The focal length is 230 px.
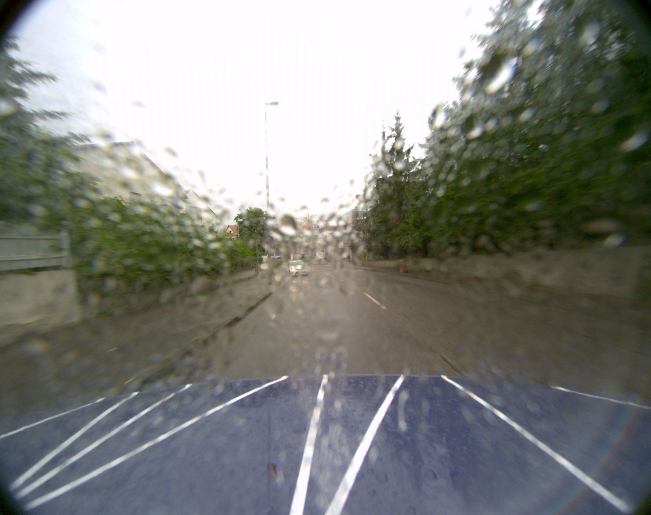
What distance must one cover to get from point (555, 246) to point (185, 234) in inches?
540

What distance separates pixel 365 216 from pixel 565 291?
60.8 ft

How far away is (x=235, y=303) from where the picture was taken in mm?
8310

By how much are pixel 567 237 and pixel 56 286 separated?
14.1m

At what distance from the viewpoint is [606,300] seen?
6.14 m

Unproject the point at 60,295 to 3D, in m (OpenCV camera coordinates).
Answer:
(-5.61, 0.75, 4.82)

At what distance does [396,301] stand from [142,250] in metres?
8.90

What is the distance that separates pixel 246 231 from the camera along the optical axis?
6266 centimetres

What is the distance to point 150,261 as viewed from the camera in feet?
24.3

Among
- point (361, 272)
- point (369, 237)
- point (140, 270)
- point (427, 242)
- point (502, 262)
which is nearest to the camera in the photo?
point (140, 270)

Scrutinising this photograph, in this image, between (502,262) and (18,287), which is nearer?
(18,287)

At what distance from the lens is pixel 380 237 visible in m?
20.9

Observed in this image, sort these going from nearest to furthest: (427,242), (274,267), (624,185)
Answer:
(624,185)
(427,242)
(274,267)

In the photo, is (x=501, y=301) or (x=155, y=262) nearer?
(x=501, y=301)

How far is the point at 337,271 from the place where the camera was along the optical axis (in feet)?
74.7

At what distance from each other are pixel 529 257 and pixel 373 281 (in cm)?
728

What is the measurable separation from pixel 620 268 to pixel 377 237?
1735 centimetres

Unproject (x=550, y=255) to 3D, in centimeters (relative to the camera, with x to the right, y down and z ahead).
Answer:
(765, -15, 782)

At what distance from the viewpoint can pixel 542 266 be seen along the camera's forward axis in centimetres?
805

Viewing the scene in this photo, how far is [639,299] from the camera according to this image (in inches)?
216

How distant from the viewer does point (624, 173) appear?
175 inches

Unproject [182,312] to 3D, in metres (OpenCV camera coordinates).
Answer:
(-4.32, 1.58, 6.85)

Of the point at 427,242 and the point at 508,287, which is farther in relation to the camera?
the point at 427,242
